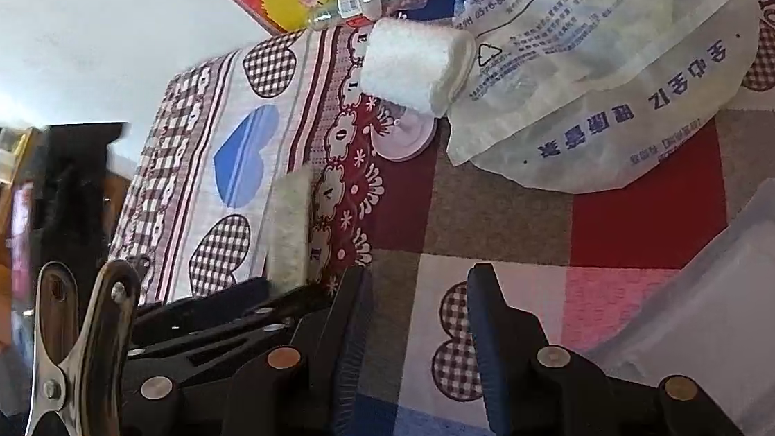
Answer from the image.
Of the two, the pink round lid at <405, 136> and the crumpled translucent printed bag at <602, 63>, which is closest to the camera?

crumpled translucent printed bag

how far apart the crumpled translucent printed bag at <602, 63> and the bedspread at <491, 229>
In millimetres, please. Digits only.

98

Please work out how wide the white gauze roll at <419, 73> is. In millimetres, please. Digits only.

49

